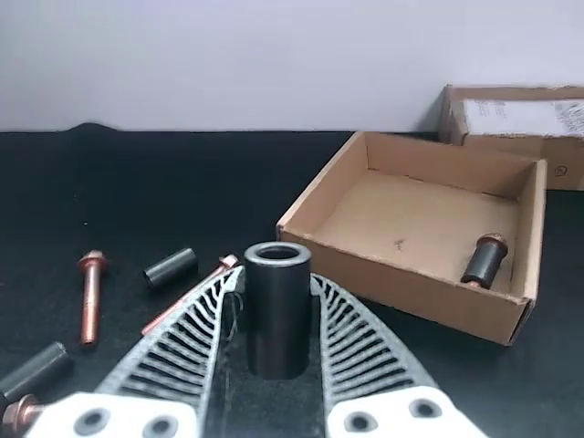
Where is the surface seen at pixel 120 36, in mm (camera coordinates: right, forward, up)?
(-176, 437, 186)

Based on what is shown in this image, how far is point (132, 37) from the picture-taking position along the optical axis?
1.434ft

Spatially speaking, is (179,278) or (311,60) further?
(311,60)

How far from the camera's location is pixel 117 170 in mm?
435

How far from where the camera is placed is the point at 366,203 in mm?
346

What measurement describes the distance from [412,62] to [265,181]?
18.7cm

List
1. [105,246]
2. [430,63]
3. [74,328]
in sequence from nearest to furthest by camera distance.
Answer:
[74,328] → [105,246] → [430,63]

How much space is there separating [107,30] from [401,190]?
34.3cm

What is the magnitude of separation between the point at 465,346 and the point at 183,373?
0.20m

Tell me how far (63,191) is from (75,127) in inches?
5.62

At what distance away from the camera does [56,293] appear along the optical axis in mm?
294

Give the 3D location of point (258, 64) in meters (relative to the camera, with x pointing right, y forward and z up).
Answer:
(-0.031, 0.434, 0.155)

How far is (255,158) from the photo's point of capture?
1.423 feet

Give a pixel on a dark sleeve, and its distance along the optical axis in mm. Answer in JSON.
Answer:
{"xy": [276, 309], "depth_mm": 118}

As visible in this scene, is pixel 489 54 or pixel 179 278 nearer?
pixel 179 278

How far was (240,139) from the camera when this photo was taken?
473 mm

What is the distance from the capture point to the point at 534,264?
0.23 meters

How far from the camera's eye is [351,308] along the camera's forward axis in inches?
4.40
